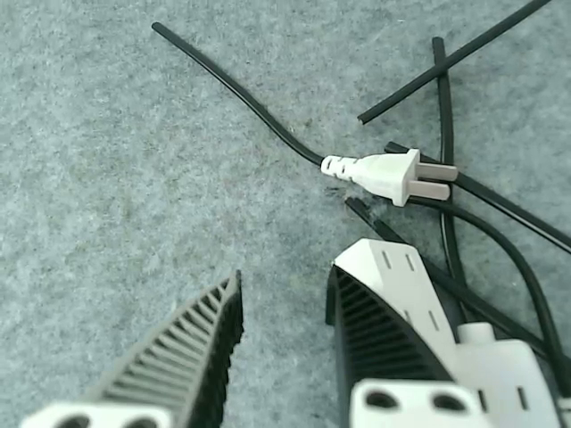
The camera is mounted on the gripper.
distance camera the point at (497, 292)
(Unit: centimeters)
15 centimeters

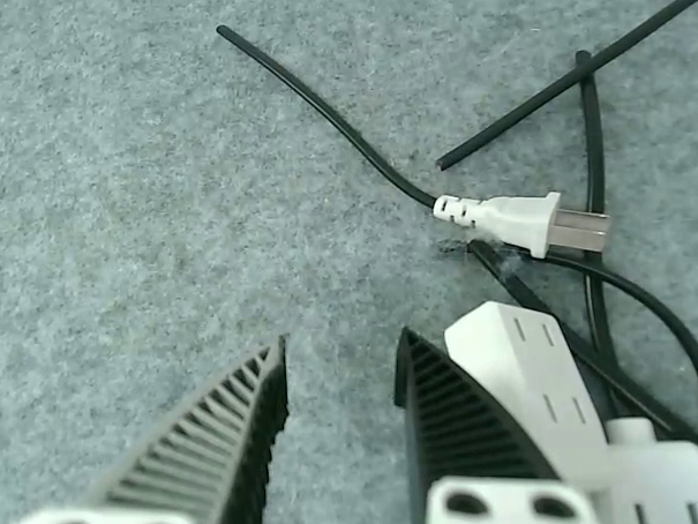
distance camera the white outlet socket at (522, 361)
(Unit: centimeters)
14 centimeters

